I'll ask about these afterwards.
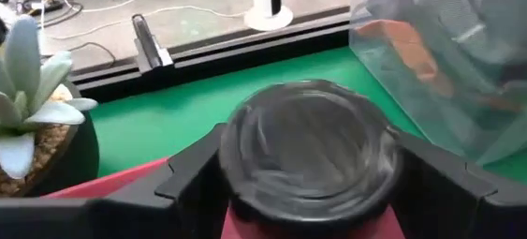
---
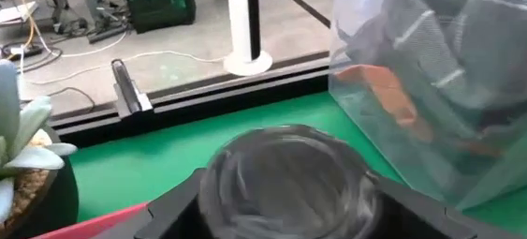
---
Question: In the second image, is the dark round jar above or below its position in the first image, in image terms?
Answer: below

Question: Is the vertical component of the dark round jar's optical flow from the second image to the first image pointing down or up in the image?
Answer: up

